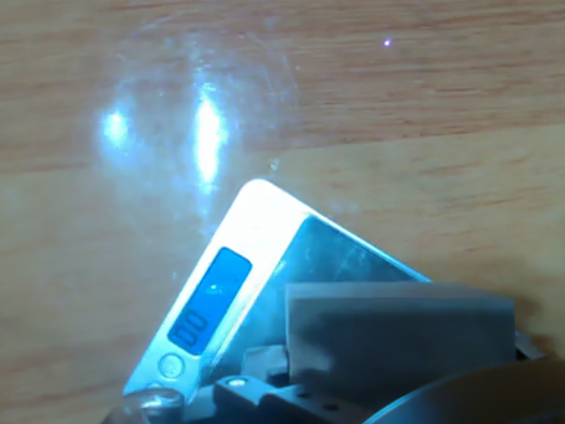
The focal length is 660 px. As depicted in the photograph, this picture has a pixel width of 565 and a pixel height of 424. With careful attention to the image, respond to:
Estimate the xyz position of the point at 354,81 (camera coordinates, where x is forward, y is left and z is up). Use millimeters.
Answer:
(280, -30, 55)

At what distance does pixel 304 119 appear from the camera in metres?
0.278

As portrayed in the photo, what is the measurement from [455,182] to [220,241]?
0.101m

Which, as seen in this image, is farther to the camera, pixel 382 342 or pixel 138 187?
pixel 138 187

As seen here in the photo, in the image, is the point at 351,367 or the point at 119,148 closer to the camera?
the point at 351,367

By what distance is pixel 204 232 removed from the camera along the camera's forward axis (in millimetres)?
276

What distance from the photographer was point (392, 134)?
0.918 ft

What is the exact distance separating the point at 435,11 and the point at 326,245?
0.361ft

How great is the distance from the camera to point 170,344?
0.264m

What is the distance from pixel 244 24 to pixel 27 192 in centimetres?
11.5

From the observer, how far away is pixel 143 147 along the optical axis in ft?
0.905

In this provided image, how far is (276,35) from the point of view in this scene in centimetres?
27.9

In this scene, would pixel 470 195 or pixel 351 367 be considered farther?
pixel 470 195

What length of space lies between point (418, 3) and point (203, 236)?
13.4cm

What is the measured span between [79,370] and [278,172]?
0.116 m

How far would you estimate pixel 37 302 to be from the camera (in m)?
0.273

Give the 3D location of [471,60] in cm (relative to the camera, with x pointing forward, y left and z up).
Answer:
(28.2, -8.0, 6.4)

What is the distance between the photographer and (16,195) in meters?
0.274

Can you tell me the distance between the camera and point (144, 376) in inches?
10.39

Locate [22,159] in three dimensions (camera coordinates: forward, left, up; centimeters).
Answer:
(27.4, 10.8, 2.2)
